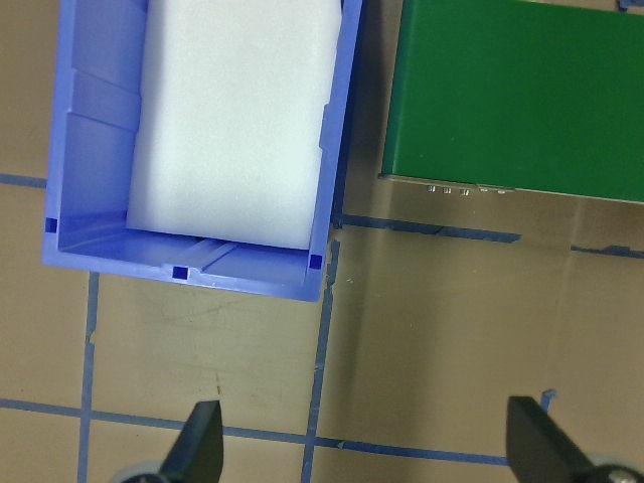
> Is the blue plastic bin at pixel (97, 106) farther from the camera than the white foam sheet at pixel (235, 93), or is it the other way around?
the white foam sheet
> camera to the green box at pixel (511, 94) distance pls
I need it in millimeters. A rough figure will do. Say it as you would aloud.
three hundred seventy-nine millimetres
